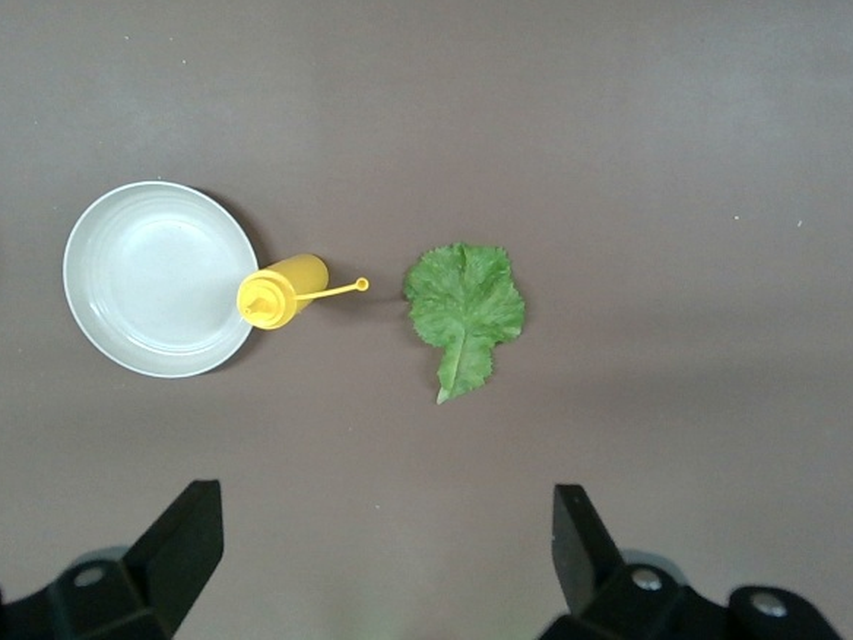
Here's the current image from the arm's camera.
the yellow squeeze bottle left/right from fingers (cm; use signs: + is right): -10.5
the green lettuce leaf horizontal side vs hand: right
the yellow squeeze bottle depth estimate (cm): 43.1
the green lettuce leaf along-axis offset from fingertips (cm): 41.0
